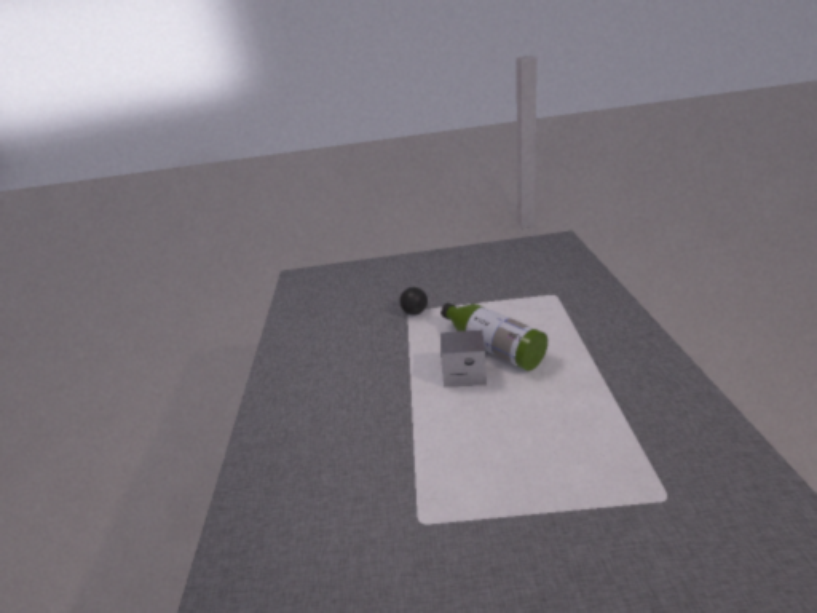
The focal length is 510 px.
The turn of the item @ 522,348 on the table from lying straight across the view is 48°.
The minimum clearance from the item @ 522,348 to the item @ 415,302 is 5 cm.
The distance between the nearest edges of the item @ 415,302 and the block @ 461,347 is 16 cm.
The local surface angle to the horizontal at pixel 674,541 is 0°.
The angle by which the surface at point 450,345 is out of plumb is 88°.
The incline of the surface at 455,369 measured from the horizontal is 89°.
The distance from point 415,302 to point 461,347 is 21 cm.
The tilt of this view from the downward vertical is 59°.
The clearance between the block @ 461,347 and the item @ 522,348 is 1 cm.
